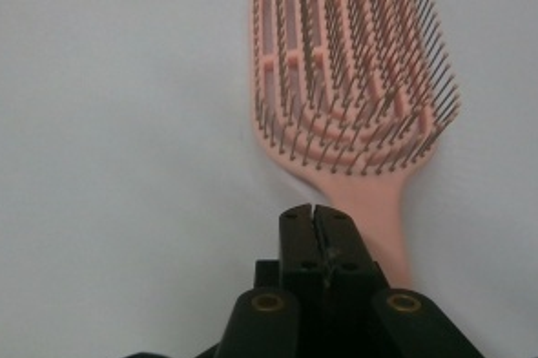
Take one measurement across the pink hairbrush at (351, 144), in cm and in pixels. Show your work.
Actual span ~ 6.4 cm
Endpoints: (261, 144), (434, 144)
Apparent span = 434 - 261 = 173 px
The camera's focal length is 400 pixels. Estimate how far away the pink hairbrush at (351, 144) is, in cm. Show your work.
Depth = focal length * actual span / apparent span = 400 * 6.4 / 173 = 14.8 cm
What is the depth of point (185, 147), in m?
0.154
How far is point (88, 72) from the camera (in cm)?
16.5
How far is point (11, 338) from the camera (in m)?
0.131
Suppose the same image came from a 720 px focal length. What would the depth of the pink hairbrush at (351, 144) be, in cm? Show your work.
Depth = focal length * actual span / apparent span = 720 * 6.4 / 173 = 26.6 cm
